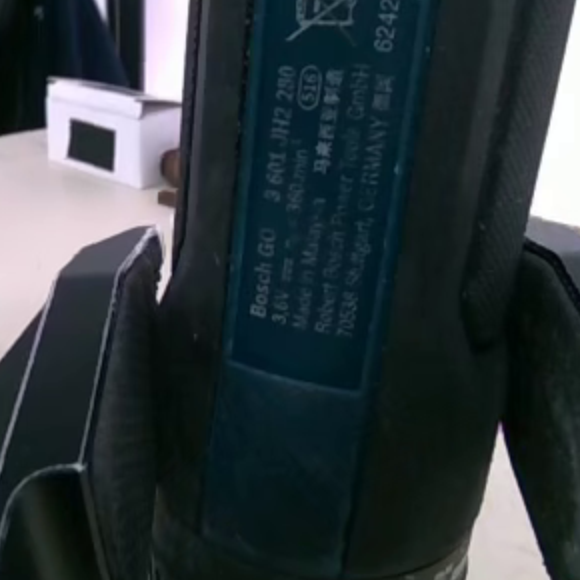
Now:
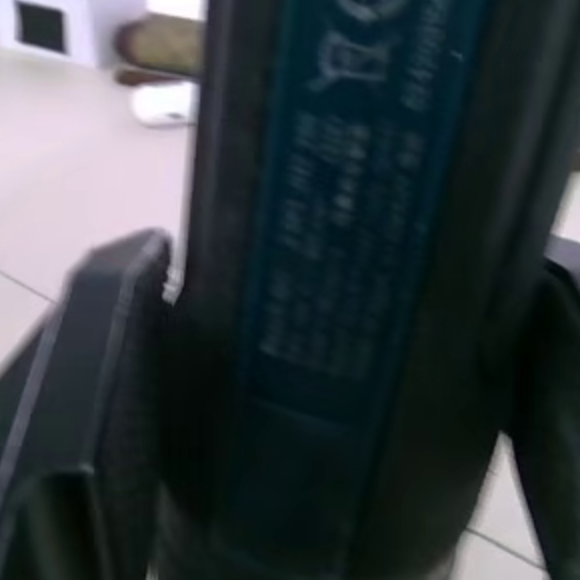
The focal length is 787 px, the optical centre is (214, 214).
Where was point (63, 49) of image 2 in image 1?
[111, 167]
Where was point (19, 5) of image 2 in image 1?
[74, 122]
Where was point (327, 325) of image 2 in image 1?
moved
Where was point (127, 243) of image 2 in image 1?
on the gripper
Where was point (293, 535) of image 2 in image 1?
moved
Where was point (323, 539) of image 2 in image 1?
moved
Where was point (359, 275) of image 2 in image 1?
moved
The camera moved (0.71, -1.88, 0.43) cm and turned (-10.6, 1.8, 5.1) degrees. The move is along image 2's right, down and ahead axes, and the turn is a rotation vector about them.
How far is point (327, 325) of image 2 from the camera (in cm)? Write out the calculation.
Match in image 1: it moved, so can't triangulate
Depth ≈ 6.8 cm
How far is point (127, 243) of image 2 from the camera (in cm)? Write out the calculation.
Match in image 1: it moves with the camera, so can't triangulate
Depth ≈ 8.5 cm
